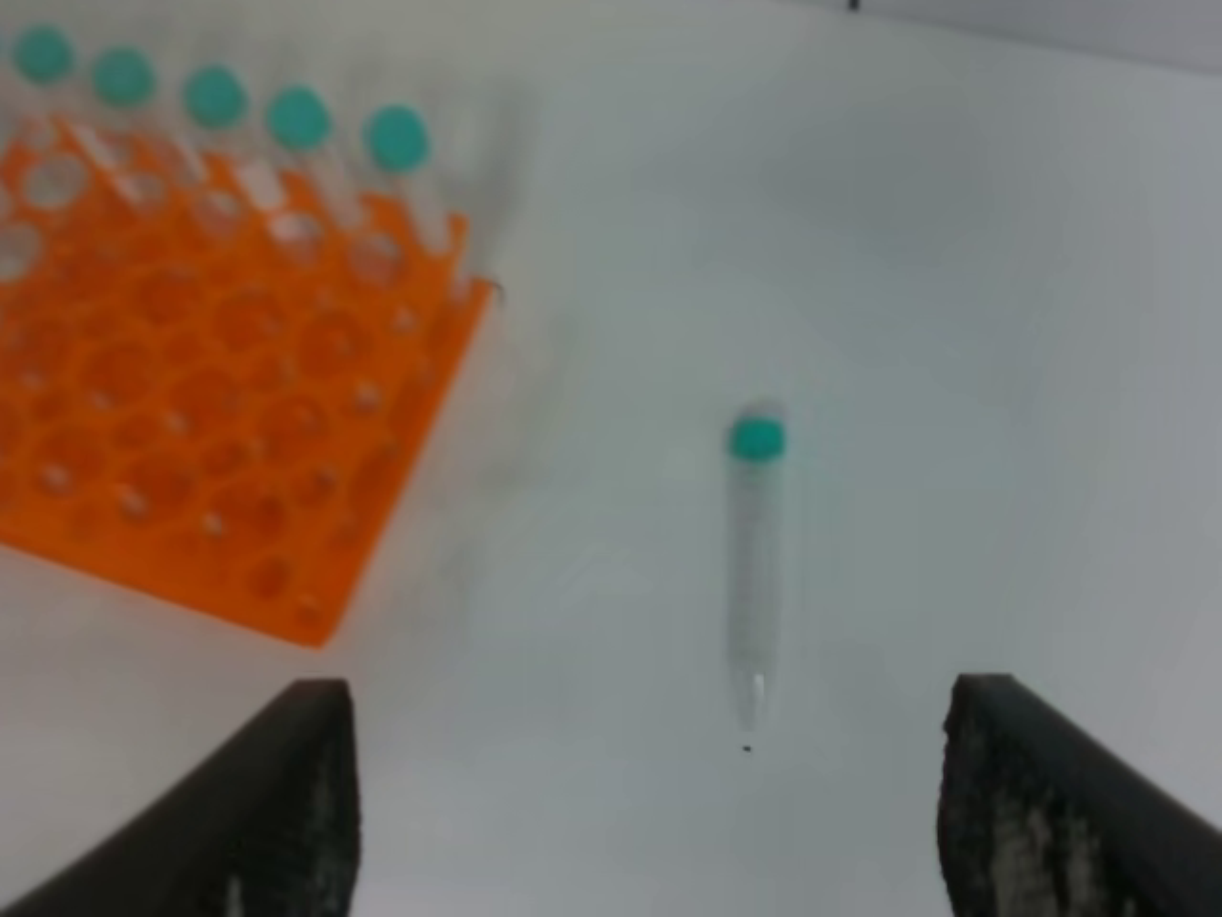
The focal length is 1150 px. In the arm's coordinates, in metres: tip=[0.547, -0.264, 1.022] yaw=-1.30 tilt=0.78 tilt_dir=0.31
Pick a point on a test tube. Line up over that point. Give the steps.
Test tube: pixel (755, 554)
Where the gripper would land: (660, 886)
Gap right in the image ≈ 0.040 m
Gap up in the image ≈ 0.117 m
Image right, in the arm's axes = (cos(yaw), sin(yaw)) = (cos(-1.30), sin(-1.30)) = (0.267, -0.964)
Image up, in the arm's axes = (-sin(yaw), cos(yaw)) = (0.964, 0.267)
Move = gap right × image right + gap up × image up = 0.040 × (0.267, -0.964) + 0.117 × (0.964, 0.267) = (0.123, -0.007) m
Goal = tip + move = (0.547, -0.264) + (0.123, -0.007) = (0.670, -0.271) m
Length of the move = √(0.123² + (-0.007)²) = 0.123 m
Lined up to begin with (within 0.02 m)? 0.123 ≥ 0.02, so no
